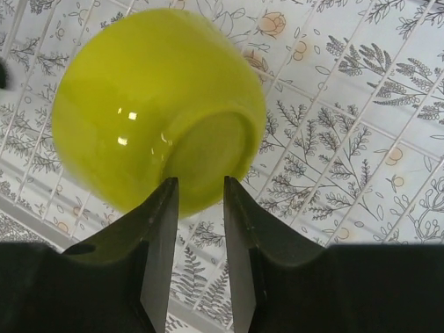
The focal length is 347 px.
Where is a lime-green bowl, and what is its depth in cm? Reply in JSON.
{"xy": [159, 105], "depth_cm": 13.5}
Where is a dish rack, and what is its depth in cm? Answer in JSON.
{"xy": [362, 57], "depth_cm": 23.7}
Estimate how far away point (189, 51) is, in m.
0.14
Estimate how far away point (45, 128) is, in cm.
30.1
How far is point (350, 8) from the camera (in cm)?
23.4
